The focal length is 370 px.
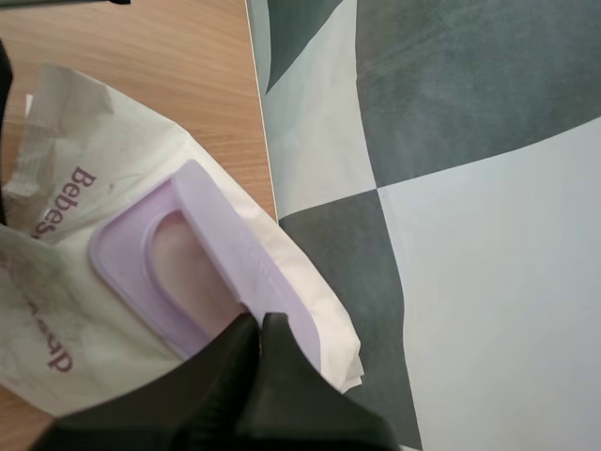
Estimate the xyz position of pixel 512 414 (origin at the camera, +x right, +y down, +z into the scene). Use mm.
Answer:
(95, 84, 164)

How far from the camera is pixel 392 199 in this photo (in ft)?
0.685

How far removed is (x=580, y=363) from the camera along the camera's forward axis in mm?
143

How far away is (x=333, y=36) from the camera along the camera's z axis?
0.246 m

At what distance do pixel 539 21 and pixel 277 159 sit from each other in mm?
171

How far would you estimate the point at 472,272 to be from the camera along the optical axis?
178 millimetres

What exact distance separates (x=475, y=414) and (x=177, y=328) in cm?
14.8

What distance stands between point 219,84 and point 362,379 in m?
0.215

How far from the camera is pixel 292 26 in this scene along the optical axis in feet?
0.930

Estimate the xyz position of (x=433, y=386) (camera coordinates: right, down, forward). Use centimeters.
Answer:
(7.0, 8.5, 19.4)

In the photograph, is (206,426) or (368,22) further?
(368,22)

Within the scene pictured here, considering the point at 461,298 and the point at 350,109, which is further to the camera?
the point at 350,109

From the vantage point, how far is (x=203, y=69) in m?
0.240

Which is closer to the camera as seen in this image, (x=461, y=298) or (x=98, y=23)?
(x=461, y=298)

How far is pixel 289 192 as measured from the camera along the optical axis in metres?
0.259

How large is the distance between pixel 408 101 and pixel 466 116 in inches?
1.37

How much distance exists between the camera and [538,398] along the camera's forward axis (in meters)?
0.155

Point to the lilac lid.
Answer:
(236, 248)
